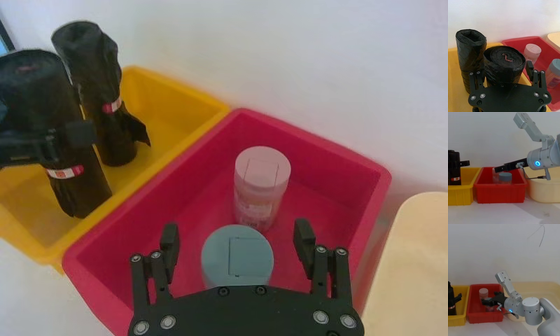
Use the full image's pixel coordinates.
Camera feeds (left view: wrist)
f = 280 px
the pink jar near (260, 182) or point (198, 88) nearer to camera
The pink jar near (260, 182)
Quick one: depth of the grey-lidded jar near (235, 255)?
186 millimeters
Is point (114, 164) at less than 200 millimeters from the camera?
No
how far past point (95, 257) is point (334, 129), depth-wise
75 millimeters
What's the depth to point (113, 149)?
324 millimeters
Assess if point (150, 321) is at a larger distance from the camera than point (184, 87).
No
